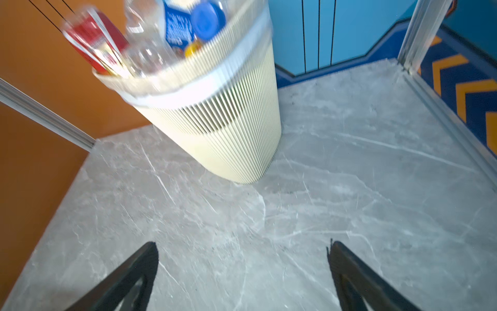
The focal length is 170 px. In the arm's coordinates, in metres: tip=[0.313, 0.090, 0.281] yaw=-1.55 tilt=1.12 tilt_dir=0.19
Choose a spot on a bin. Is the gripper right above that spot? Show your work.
Bin: at (209, 100)
Where the gripper would land: (293, 274)
Error right in the image ~ -0.046 m
Error up in the image ~ 0.157 m
Image right, in the arm's axes = (cos(yaw), sin(yaw)) = (cos(-1.55), sin(-1.55)) = (0.021, -1.000)
Image up, in the arm's axes = (-sin(yaw), cos(yaw)) = (1.000, 0.021)
Move = error right * image right + error up * image up = -0.046 * (0.021, -1.000) + 0.157 * (1.000, 0.021) = (0.156, 0.049) m
Target = tip + move = (0.313, 0.090) + (0.156, 0.049) = (0.469, 0.139) m
Distance to move = sqrt(0.156**2 + 0.049**2) = 0.164 m
Lined up (within 0.02 m)? 0.164 >= 0.02, so no
